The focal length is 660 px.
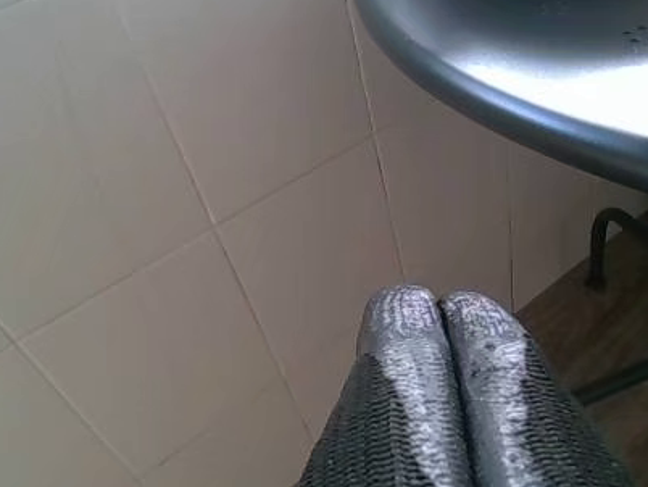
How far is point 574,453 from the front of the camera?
59mm

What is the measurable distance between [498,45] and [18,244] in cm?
39.5

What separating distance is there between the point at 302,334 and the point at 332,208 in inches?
6.28

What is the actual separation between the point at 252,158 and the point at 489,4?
1.032ft

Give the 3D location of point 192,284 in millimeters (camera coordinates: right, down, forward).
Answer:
(-121, 38, 623)

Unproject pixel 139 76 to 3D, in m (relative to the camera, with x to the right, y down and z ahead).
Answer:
(-0.136, -0.124, 0.502)

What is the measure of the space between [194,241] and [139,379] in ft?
0.497

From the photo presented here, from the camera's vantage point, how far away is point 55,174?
0.506 metres

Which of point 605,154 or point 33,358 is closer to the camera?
point 605,154

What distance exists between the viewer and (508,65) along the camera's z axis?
0.267 m

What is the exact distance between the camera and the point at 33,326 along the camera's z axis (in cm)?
55.7

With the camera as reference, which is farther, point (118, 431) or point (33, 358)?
point (118, 431)

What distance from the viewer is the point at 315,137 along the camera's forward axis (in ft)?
2.022

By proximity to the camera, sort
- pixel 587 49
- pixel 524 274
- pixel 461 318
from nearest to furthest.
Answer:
pixel 461 318
pixel 587 49
pixel 524 274

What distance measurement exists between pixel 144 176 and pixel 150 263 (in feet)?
0.274

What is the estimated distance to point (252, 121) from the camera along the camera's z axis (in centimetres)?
57.1

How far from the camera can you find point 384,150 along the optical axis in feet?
2.214

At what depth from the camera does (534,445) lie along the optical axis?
5.9cm

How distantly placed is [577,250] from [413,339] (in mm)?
1030

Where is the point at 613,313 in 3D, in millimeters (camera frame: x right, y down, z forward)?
(433, 105, 939)

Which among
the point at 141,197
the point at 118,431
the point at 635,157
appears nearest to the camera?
the point at 635,157

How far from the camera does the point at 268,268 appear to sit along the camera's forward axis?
0.666 metres

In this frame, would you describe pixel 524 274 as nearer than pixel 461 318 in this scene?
No
